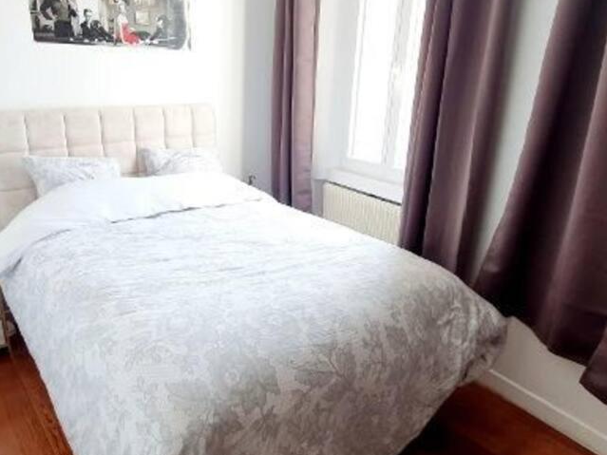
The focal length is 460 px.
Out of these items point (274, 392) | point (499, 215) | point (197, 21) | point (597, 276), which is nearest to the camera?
point (274, 392)

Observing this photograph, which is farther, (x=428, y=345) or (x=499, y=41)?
(x=499, y=41)

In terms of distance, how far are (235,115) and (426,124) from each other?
1.51m

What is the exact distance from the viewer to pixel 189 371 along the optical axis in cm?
114

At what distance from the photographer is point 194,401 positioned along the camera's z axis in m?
1.07

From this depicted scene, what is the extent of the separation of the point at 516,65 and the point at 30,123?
2399 mm

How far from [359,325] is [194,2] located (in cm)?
242

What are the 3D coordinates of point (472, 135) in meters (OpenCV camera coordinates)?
(0.74, -0.41, 2.16)

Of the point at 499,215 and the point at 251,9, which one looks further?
the point at 251,9

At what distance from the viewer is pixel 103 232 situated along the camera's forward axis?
6.67ft

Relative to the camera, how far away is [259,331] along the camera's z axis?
131 centimetres

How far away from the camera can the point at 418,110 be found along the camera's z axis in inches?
92.4

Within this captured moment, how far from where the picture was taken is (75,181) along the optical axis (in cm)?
232

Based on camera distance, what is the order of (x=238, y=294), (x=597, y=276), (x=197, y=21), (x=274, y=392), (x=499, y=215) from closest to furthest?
(x=274, y=392) < (x=238, y=294) < (x=597, y=276) < (x=499, y=215) < (x=197, y=21)

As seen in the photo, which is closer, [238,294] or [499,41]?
[238,294]

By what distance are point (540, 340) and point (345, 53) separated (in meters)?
2.10

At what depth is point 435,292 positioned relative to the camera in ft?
5.62

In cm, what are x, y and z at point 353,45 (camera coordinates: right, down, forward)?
(31, -118, 308)

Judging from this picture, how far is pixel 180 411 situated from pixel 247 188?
182 cm

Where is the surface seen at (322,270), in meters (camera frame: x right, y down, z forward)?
(0.06, 0.16, 1.73)

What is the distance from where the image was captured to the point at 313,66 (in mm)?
3075

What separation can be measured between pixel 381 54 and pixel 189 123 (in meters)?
1.30

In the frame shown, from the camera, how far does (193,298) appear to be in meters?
1.46
